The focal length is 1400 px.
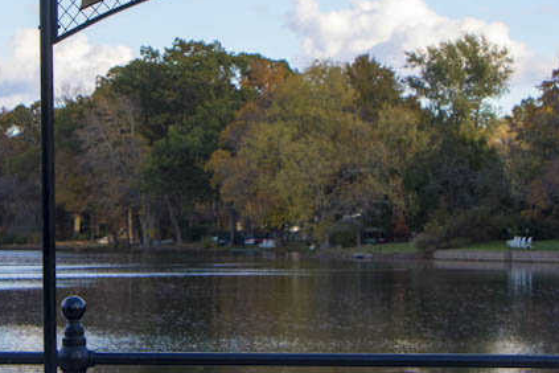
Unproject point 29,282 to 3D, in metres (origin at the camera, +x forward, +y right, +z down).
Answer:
(45.40, -8.09, 3.10)

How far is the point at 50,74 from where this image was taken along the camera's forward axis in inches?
225

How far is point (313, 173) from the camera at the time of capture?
71992mm

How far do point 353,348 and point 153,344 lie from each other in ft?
10.9

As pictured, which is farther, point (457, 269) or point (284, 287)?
point (457, 269)

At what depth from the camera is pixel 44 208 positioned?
5833 millimetres

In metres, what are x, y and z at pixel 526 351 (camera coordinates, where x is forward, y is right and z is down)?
(19.88, 3.44, 2.29)

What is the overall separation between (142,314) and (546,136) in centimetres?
4213

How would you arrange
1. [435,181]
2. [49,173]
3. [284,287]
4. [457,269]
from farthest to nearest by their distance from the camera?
[435,181]
[457,269]
[284,287]
[49,173]

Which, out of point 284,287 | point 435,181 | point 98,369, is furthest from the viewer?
point 435,181

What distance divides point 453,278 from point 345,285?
4.90 meters

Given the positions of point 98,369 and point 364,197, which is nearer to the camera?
point 98,369

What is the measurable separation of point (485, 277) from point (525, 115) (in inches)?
1275

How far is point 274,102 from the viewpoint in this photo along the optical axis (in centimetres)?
7691

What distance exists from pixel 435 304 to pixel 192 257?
1759 inches

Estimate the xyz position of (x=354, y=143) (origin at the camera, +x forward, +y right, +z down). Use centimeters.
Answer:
(7206, 385, -221)

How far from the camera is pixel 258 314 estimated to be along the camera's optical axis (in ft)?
93.4

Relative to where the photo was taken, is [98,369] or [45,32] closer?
[45,32]

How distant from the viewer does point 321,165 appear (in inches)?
2822

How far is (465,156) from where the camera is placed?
235ft

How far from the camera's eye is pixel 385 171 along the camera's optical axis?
236 ft

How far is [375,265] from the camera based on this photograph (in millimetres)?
59407

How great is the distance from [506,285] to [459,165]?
31.5m
